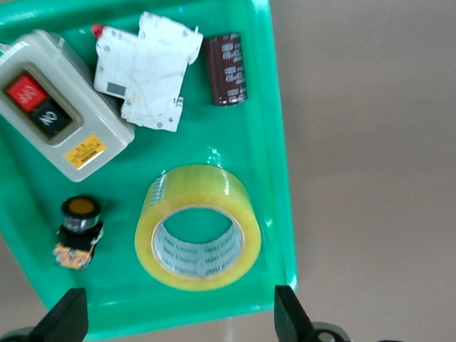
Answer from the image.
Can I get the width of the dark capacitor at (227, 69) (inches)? Something like 1.0 inches.
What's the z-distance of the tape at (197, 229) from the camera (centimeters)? 33.1 centimeters from the camera.
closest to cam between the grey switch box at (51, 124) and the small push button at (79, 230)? Closer: the grey switch box
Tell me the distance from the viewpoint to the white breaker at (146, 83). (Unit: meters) Somewhere near 0.228 meters.
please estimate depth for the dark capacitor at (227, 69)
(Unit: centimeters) It's about 23.2 centimeters away.
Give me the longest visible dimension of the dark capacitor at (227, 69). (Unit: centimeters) Estimated 4.9 centimeters.
